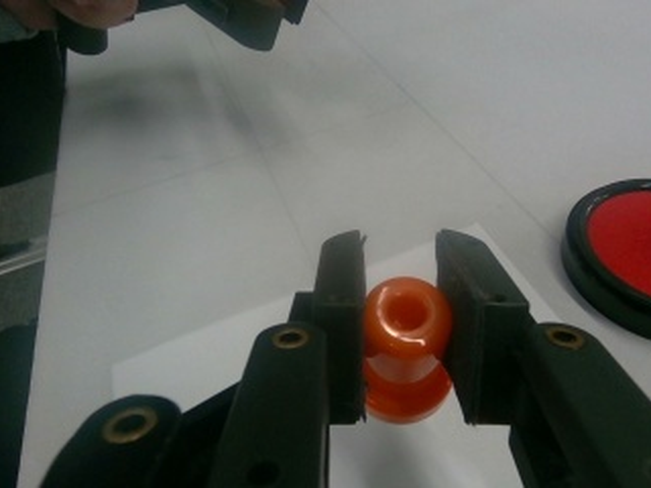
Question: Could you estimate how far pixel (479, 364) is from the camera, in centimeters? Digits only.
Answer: 7.2

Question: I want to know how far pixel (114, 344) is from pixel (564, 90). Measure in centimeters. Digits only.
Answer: 25.5

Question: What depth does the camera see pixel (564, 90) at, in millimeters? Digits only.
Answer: 237

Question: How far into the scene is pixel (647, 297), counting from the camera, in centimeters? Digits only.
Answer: 13.1

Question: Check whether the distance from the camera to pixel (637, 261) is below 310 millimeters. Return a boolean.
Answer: true

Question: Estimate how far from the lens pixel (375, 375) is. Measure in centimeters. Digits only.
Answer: 9.1

